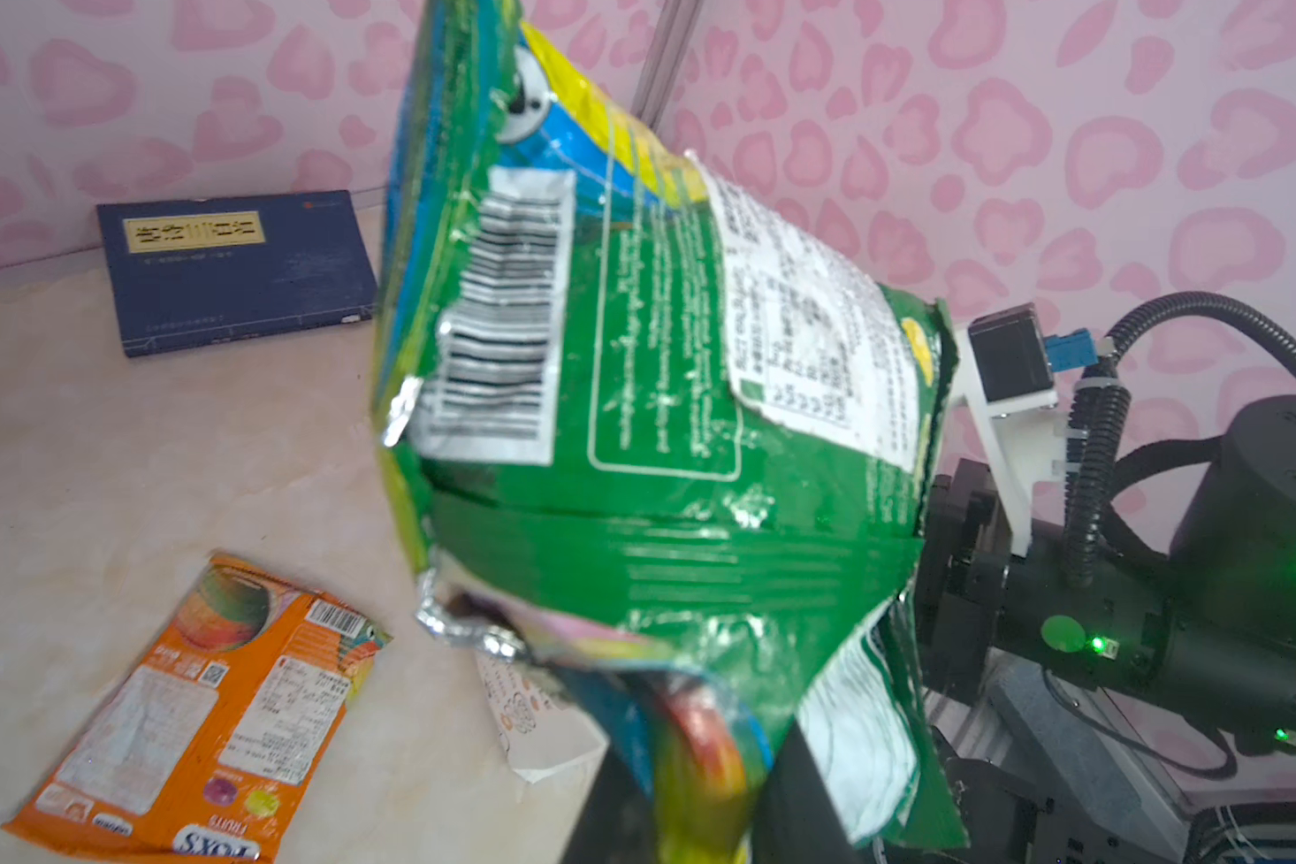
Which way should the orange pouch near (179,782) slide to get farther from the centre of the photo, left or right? left
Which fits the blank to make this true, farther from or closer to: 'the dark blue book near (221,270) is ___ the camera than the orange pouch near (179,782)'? farther from
